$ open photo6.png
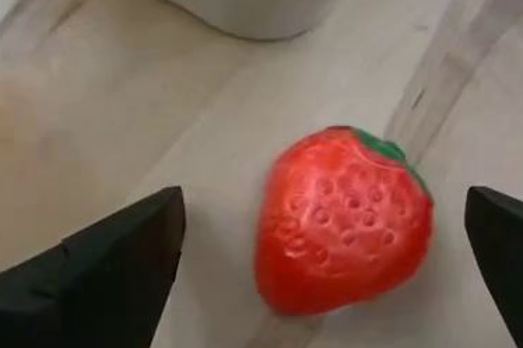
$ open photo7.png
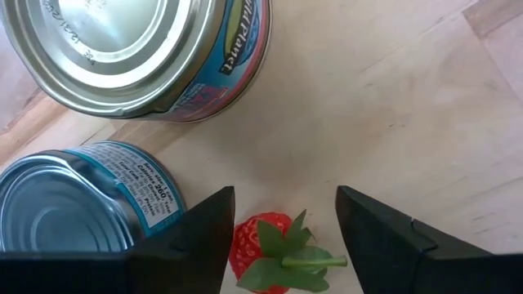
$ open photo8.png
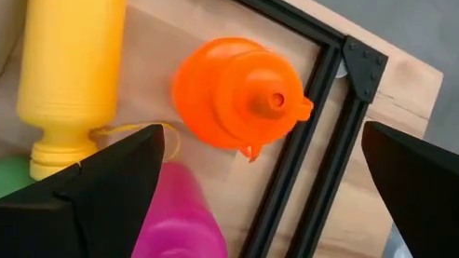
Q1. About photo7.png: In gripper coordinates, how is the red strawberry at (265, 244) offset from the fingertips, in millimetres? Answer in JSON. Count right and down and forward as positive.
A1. {"right_mm": -9, "down_mm": 14, "forward_mm": -13}

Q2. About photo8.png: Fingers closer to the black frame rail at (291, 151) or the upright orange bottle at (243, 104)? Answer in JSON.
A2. {"estimate": "upright orange bottle"}

